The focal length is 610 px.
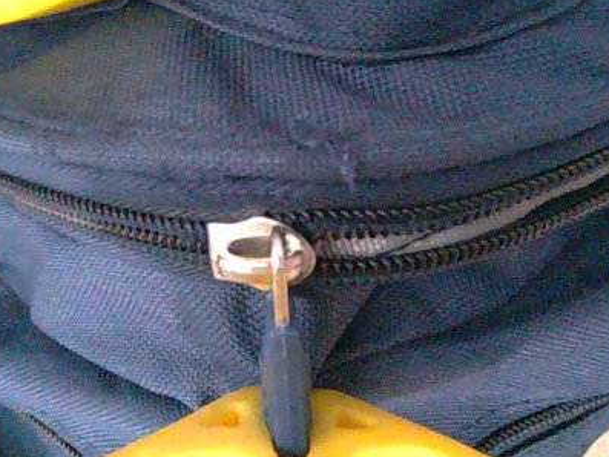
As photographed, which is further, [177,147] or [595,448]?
[595,448]

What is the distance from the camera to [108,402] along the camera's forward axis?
4.44 inches

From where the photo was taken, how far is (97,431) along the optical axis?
0.11 metres

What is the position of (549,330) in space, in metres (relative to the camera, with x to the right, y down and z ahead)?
(0.044, 0.018, 0.111)

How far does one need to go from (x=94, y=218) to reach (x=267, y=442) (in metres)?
0.04

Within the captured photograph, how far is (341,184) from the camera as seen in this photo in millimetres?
81

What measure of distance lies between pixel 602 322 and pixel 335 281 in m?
0.06

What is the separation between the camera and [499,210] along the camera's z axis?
0.09 metres

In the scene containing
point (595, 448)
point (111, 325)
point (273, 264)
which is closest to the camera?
point (273, 264)

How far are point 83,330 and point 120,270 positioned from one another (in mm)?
17

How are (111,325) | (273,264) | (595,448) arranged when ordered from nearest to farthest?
(273,264) < (111,325) < (595,448)

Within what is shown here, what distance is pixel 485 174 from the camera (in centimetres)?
8.8

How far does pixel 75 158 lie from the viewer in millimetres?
86

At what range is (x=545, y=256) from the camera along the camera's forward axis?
11.6cm

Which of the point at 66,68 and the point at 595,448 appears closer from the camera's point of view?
the point at 66,68

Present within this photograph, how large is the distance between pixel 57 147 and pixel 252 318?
0.04 metres

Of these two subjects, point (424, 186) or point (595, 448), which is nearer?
point (424, 186)

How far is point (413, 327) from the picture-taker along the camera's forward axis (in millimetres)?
107

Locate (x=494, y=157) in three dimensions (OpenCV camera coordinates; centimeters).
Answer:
(2.7, -1.0, 8.6)

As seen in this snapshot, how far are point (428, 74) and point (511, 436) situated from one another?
0.08 metres

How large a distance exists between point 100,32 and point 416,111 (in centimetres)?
5.3

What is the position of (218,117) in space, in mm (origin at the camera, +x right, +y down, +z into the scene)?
(-12, -16, 84)

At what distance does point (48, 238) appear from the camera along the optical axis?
10.7 cm
